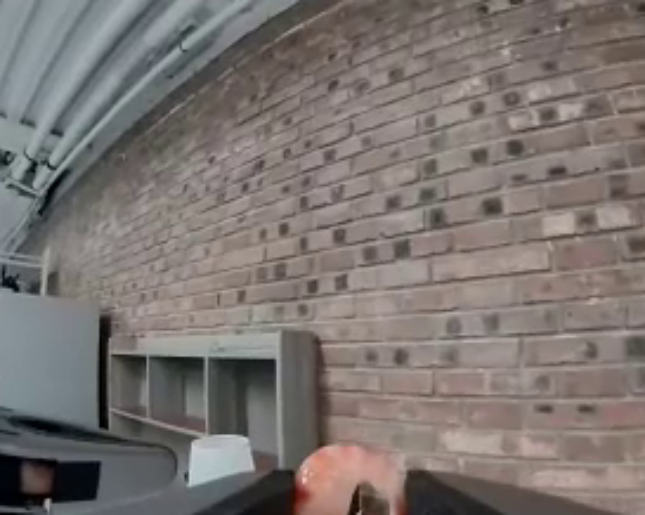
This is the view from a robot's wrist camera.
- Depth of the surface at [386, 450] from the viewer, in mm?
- Roughly 691mm
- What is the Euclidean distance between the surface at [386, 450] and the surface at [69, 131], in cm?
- Roughly 224.9cm
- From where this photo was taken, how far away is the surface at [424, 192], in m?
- Roughly 0.764m
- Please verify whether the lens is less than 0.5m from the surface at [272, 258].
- No
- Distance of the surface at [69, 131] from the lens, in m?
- Roughly 1.809m
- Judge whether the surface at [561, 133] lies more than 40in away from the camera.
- No
